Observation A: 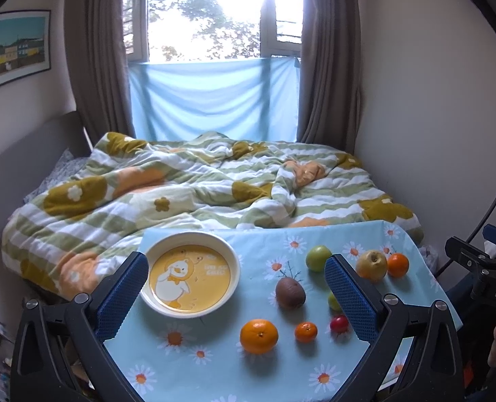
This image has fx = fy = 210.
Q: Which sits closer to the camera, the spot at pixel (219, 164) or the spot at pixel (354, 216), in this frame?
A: the spot at pixel (354, 216)
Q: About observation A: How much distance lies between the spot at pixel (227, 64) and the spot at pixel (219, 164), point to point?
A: 791mm
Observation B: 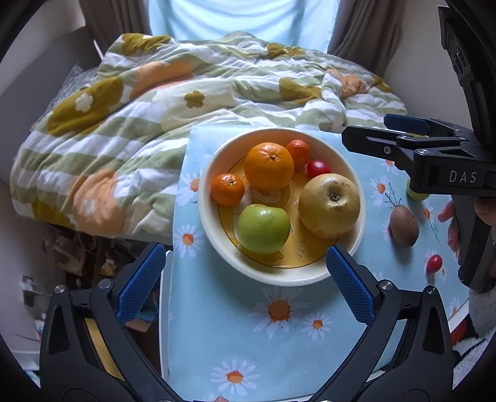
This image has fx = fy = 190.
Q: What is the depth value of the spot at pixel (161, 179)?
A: 424mm
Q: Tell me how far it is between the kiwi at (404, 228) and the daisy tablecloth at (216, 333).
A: 276mm
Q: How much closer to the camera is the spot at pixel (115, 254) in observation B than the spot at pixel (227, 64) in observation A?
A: 716mm
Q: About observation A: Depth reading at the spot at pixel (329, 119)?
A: 1413mm
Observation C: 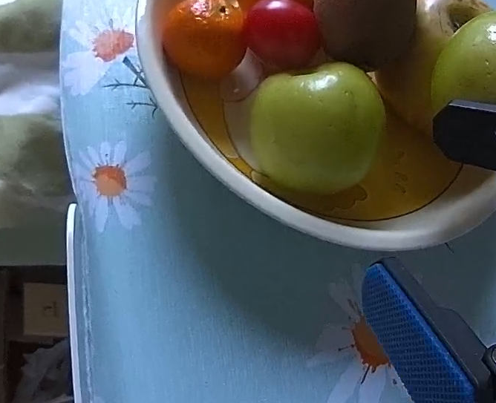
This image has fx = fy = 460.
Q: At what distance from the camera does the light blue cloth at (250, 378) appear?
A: 169mm
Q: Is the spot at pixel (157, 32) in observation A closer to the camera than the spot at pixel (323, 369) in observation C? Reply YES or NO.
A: NO
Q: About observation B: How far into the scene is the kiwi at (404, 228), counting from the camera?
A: 198mm
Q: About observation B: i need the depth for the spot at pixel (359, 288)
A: 69mm
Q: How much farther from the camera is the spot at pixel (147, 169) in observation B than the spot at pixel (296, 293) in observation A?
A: 107mm
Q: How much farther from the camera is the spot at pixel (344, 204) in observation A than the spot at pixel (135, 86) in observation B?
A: 311mm
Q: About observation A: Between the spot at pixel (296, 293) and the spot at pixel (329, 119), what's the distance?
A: 1433mm
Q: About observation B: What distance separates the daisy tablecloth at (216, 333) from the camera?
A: 161mm
